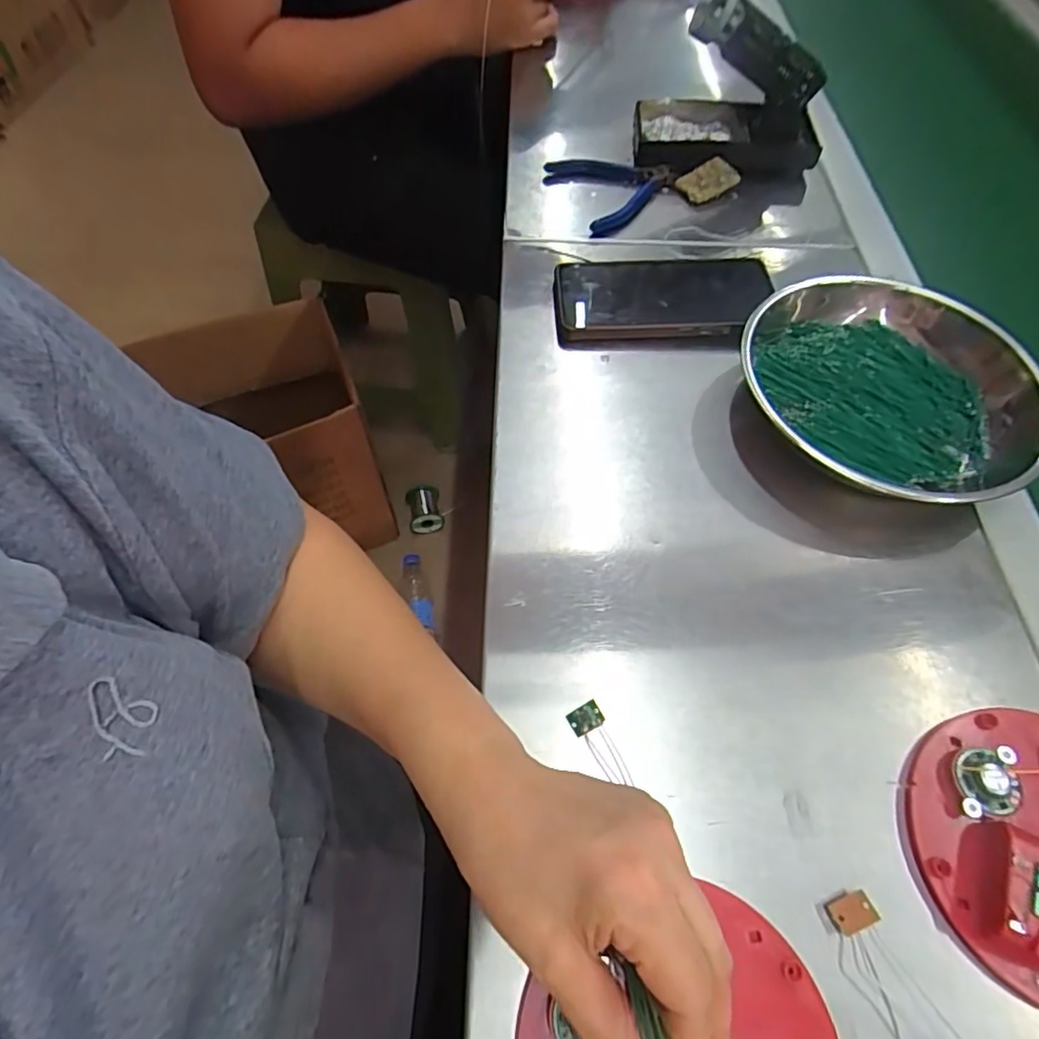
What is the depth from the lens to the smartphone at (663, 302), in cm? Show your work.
Opposite edges: (552, 295), (773, 291)
Real size across the line of sight ≈ 16.8 cm
Apparent size = √((773 - 552)² + (295 - 291)²) = 221 px
Focal length ≈ 590 px
Distance from the camera = focal length · real size / apparent size = 590 · 16.8 / 221 = 44.9 cm
